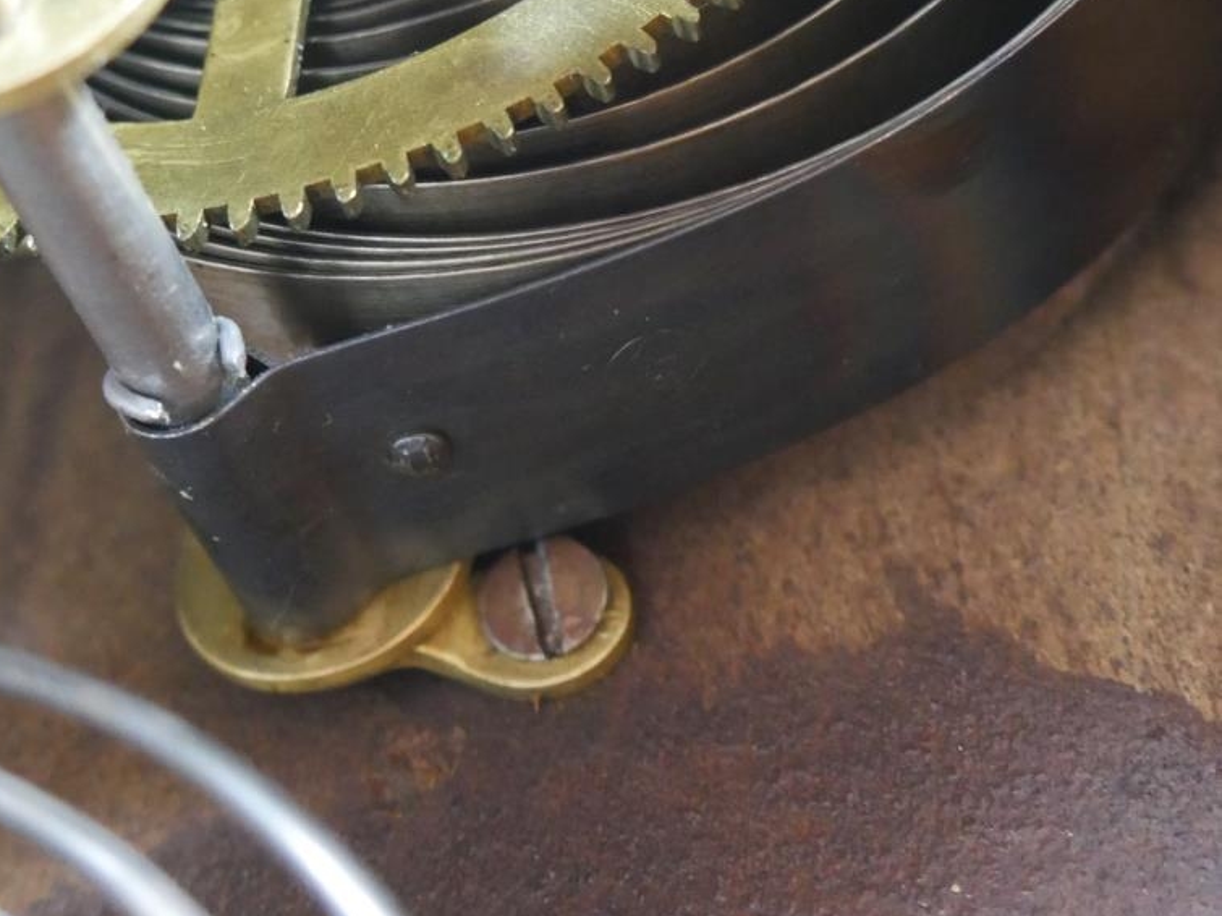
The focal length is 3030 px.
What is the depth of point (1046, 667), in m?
0.14
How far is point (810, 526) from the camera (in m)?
0.15
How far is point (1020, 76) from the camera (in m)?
0.14
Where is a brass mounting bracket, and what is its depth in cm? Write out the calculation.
Position in the image: (394, 638)
Edge pixels: (185, 628), (625, 648)
Span in the image = sqrt((625 - 185)^2 + (648 - 628)^2) = 440 px
Actual span: about 2.1 cm
Depth = focal length * actual span / span in the image = 3030 * 2.1 / 440 = 14.5 cm
